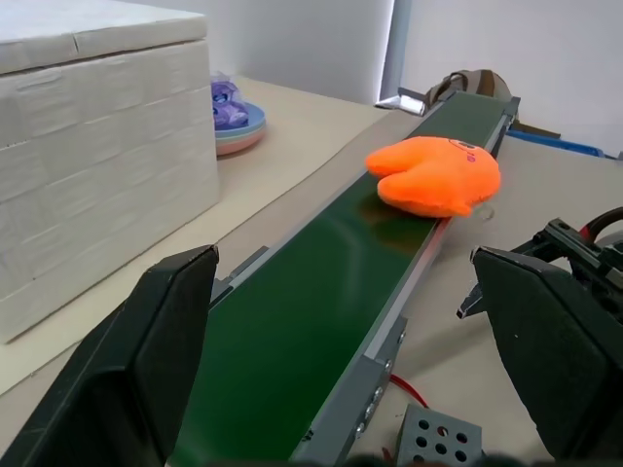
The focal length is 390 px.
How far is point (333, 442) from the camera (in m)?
0.156
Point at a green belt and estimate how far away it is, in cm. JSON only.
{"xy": [286, 333], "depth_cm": 20.2}
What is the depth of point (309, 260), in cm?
25.2
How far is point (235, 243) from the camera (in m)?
0.368
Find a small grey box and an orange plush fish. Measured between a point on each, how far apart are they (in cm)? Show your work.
Small grey box: at (433, 437), depth: about 19.7 cm
Orange plush fish: at (433, 177), depth: about 28.7 cm
Difference across the image: about 15.1 cm
Depth difference = 28.7 - 19.7 = 9.0 cm
Straight-line distance = sqrt(difference across the image^2 + depth difference^2) = sqrt(15.1^2 + 9.0^2) = 17.6 cm
